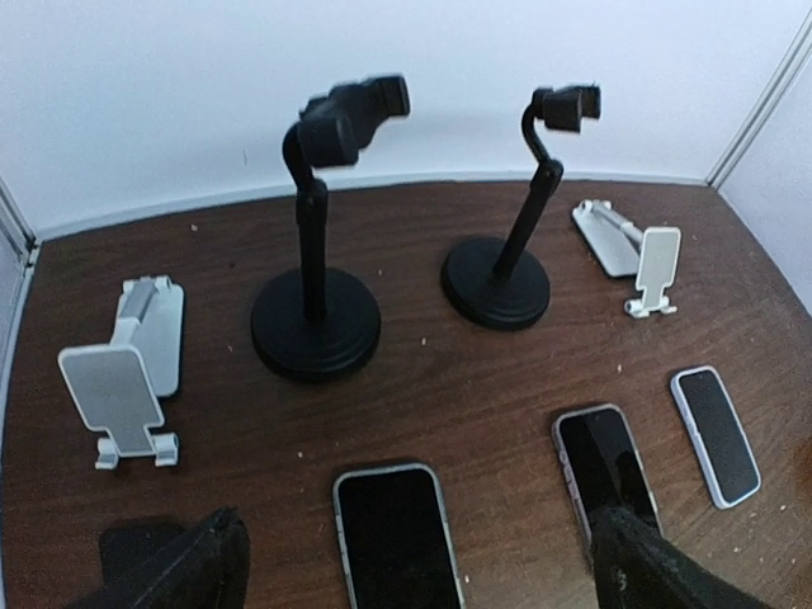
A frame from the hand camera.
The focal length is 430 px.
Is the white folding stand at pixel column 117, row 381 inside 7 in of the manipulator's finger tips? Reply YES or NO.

NO

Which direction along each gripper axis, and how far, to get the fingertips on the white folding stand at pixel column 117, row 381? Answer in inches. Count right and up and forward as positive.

(-7.9, -1.9, 5.1)

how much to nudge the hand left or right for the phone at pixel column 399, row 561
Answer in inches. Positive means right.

-0.6

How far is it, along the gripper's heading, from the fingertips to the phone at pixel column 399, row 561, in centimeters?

10.3

